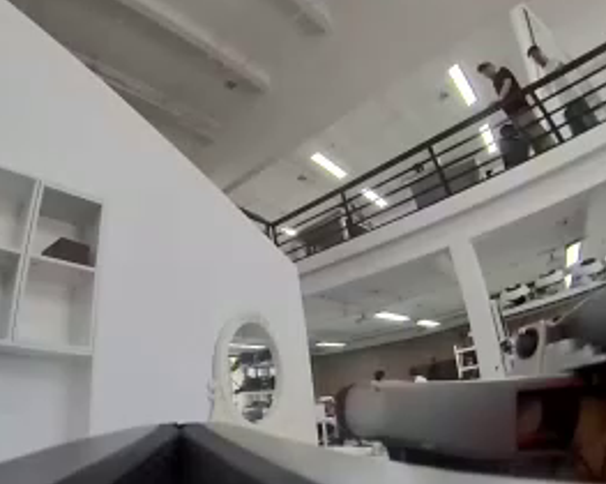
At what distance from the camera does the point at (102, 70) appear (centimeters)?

426.5 centimeters

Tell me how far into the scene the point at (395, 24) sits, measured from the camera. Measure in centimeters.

446.1 centimeters

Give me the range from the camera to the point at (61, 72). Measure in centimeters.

152.6 centimeters

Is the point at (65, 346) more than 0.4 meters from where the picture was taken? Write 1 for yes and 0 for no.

1

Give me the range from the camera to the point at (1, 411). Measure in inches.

30.7 inches

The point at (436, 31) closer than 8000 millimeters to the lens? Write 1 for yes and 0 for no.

1

